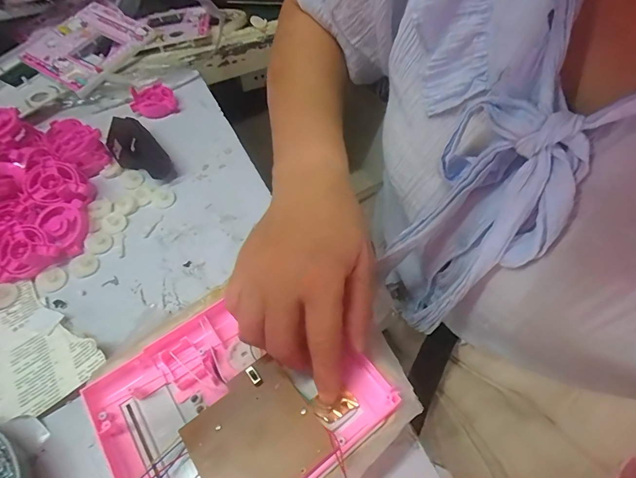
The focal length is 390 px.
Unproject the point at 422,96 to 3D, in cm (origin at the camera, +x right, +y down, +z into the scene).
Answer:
(6.9, -9.4, 25.4)

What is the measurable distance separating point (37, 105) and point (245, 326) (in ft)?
1.466

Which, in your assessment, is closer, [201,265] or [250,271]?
[250,271]

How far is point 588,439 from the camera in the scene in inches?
12.54

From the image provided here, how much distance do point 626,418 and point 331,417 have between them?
247 millimetres

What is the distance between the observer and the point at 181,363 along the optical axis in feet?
0.891

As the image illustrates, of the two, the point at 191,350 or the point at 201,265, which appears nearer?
the point at 191,350

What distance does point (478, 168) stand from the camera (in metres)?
0.212

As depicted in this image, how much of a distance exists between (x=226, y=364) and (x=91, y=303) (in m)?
0.154

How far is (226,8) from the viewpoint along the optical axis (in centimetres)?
63.0

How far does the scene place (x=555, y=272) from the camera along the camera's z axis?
0.663 ft

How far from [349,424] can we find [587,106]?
22.1 centimetres

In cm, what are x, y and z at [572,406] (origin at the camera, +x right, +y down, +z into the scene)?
(20.7, 13.6, 31.4)

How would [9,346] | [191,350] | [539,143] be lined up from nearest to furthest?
[539,143]
[191,350]
[9,346]

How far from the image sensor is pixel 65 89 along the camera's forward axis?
493mm

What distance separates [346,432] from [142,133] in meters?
0.373

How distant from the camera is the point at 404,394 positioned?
0.816ft

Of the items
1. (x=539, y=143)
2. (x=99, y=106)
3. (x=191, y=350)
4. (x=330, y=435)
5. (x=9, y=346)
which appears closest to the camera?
(x=539, y=143)

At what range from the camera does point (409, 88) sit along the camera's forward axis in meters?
0.263

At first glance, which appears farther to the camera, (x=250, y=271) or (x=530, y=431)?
(x=530, y=431)

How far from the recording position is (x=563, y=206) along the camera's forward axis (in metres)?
0.189

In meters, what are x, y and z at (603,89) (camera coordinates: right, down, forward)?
(0.130, -0.068, 0.176)

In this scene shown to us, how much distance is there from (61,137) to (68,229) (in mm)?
130
